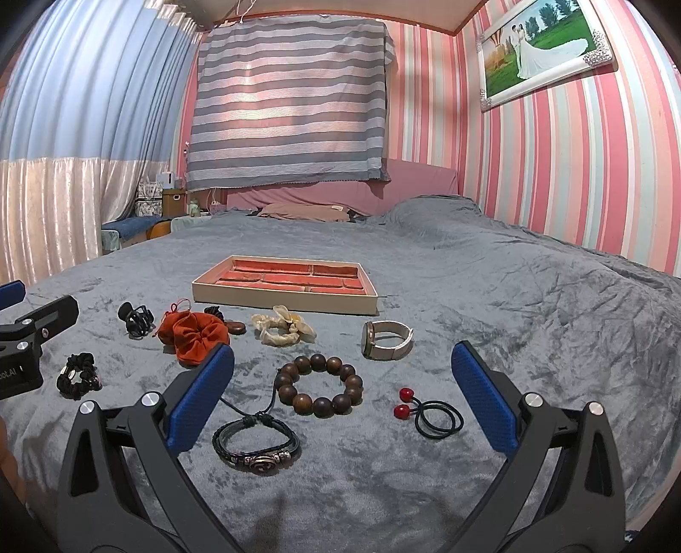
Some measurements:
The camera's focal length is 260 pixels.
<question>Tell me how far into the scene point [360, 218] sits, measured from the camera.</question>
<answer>2.01 meters from the camera.</answer>
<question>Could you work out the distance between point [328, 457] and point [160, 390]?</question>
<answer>Looks like 0.18 meters.</answer>
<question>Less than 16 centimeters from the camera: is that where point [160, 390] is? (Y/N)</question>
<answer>N</answer>
